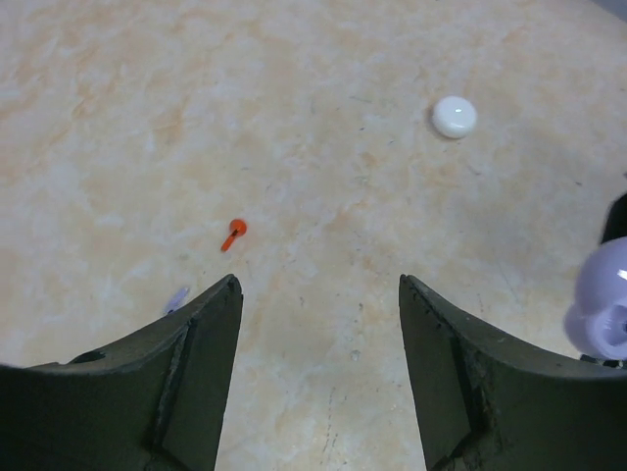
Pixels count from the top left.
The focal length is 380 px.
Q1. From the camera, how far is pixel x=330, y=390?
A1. Approximately 322 mm.

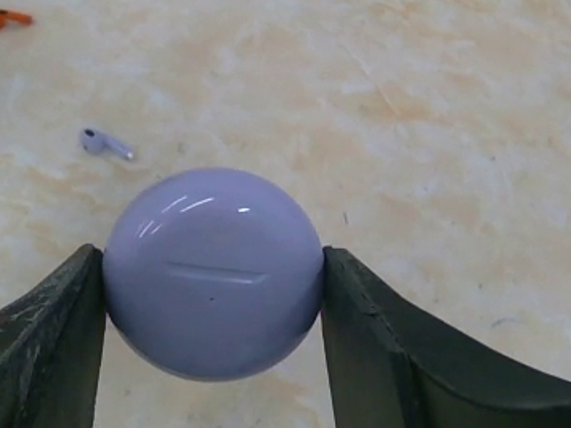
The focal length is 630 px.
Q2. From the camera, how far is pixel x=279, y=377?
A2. Approximately 321 mm.

